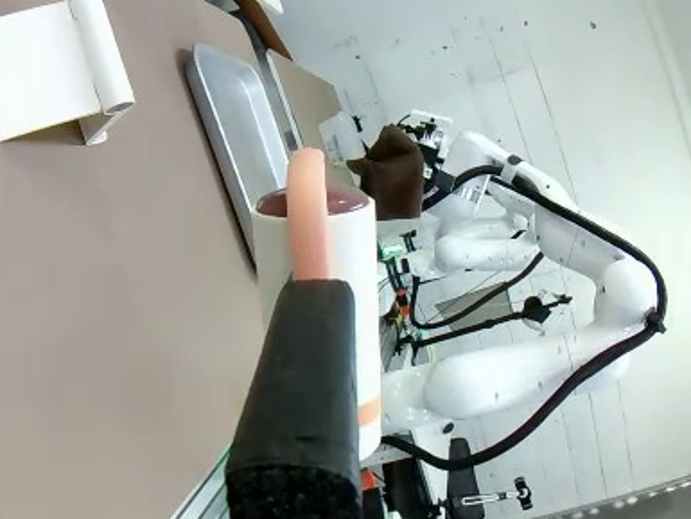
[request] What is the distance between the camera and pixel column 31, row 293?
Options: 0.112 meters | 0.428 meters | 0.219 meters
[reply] 0.428 meters
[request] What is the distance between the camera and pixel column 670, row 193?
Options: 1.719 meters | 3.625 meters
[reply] 3.625 meters
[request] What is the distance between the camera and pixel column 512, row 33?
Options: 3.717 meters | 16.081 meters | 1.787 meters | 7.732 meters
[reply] 3.717 meters
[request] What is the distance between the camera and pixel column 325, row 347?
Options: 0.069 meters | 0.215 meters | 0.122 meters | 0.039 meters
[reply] 0.122 meters
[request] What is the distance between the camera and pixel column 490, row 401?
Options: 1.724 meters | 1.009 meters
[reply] 1.009 meters
